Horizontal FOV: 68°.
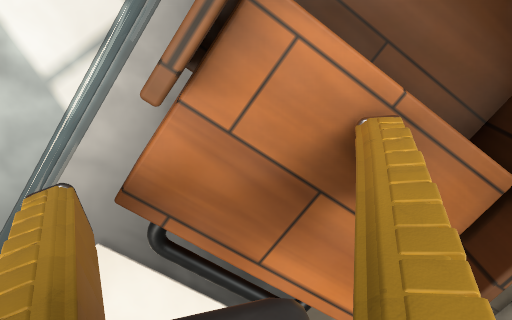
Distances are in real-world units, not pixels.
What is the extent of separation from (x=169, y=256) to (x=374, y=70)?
0.459 ft

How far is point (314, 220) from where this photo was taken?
185 millimetres

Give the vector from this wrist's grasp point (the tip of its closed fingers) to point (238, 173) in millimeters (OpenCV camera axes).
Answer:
(7, -2, 4)

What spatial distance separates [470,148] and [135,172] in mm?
153

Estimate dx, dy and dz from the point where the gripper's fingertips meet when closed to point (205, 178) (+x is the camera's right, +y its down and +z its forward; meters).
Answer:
(-0.008, 0.001, 0.004)

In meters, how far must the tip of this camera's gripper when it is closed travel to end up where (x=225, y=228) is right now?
0.030

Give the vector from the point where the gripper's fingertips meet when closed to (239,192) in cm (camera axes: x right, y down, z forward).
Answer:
(0.8, 0.7, 0.8)

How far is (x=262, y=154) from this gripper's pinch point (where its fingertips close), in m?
0.021

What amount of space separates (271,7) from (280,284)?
13.6 cm

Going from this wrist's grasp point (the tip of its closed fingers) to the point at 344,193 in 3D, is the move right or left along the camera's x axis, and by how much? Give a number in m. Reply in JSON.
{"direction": "right", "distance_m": 0.057}

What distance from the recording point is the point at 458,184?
0.181 meters

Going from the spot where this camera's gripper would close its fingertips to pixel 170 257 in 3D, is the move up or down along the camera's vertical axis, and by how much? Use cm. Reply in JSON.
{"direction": "down", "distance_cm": 4.5}

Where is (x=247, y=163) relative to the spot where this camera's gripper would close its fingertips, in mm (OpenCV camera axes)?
(11, -6, 2)

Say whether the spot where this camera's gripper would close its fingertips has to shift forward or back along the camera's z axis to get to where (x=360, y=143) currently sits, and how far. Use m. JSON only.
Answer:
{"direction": "back", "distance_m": 0.026}

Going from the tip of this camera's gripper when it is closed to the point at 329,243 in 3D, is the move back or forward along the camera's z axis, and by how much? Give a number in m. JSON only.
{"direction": "forward", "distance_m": 0.023}

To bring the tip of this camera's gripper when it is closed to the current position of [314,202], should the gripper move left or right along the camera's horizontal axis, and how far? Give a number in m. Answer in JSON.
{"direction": "right", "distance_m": 0.043}

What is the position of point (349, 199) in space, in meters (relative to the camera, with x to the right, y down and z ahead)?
(0.045, 0.019, 0.181)

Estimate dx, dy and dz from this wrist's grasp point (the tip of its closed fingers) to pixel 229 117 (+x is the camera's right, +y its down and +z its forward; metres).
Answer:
(0.004, -0.026, -0.007)

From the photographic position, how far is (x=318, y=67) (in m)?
0.155

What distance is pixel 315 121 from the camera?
165mm
